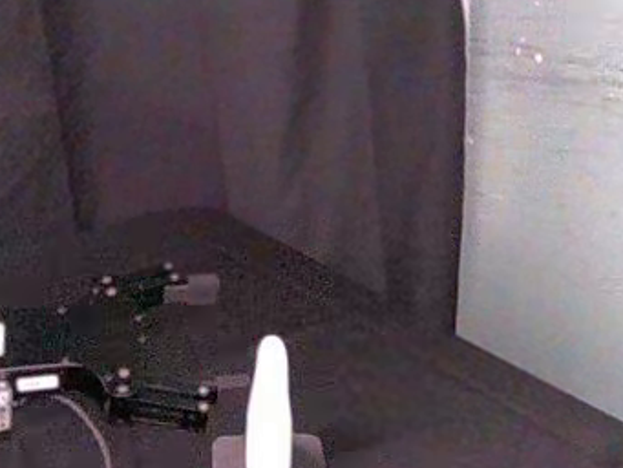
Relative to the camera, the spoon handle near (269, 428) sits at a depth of 145 millimeters.
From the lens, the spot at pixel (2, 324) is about 385 millimeters away.
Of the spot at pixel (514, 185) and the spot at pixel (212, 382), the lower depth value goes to the spot at pixel (212, 382).
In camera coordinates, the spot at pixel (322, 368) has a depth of 581 millimeters.
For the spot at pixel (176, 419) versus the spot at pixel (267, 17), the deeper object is the spot at pixel (267, 17).
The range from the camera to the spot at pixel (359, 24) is 876 millimeters.
